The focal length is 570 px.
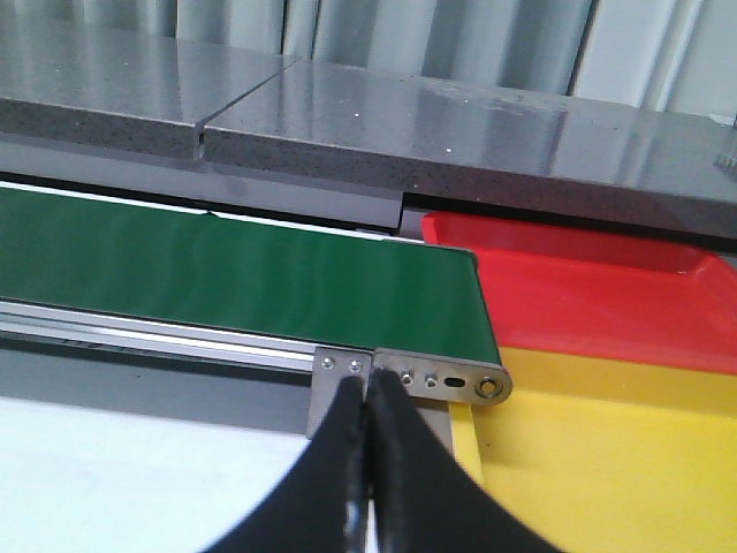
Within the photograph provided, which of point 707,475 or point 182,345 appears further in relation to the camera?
point 707,475

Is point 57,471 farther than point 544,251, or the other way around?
point 544,251

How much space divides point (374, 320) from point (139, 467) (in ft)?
0.510

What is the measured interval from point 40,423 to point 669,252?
606 mm

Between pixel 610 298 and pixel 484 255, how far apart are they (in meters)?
0.133

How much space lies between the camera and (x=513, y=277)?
1.908ft

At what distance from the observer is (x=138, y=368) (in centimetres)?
38.8

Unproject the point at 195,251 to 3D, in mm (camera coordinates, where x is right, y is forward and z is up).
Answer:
(-119, 401, 8)

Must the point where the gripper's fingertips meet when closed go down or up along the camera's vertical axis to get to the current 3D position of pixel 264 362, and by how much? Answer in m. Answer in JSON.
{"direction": "down", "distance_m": 0.025}

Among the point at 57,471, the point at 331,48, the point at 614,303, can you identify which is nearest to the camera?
the point at 57,471

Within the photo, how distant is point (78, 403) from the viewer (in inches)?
13.90

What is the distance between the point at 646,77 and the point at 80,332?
1.139m

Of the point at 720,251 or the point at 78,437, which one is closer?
the point at 78,437

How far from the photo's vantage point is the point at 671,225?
604mm

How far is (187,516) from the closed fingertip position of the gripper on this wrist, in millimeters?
222

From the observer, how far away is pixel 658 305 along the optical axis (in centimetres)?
56.5

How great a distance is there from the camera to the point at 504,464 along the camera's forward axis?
347mm

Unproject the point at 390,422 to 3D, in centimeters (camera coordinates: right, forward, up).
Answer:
(0.4, 9.1, -2.5)

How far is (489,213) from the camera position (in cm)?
63.1

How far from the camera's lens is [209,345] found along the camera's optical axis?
0.325 meters

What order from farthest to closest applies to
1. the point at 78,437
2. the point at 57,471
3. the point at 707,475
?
the point at 707,475, the point at 78,437, the point at 57,471

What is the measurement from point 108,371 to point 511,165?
44.1 centimetres

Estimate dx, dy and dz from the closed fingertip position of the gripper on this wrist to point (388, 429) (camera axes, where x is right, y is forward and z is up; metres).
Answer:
(0.001, -0.027, 0.006)

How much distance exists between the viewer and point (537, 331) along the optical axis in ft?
1.625

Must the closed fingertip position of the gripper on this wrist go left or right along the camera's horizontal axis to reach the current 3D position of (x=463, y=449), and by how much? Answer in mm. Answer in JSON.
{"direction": "right", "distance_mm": 53}

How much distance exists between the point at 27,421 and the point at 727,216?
64.8 cm

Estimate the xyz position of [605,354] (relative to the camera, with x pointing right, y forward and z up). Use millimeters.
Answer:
(174, 413, -66)
